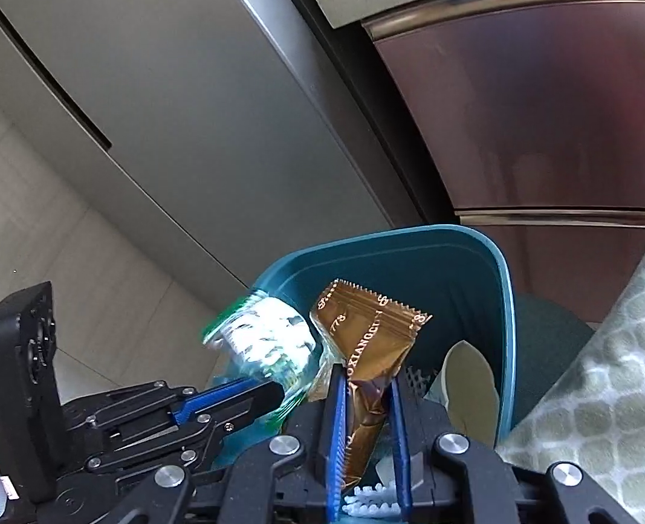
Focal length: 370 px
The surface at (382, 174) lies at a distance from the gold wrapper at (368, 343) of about 39.4 cm.
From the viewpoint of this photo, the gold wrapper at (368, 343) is 11.9 cm away.
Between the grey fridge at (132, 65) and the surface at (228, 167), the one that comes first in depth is the grey fridge at (132, 65).
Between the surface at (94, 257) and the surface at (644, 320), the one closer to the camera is the surface at (644, 320).
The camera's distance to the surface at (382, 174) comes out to 48.0 cm.
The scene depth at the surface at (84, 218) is 100.5 cm.
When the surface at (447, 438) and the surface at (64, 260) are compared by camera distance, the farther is the surface at (64, 260).
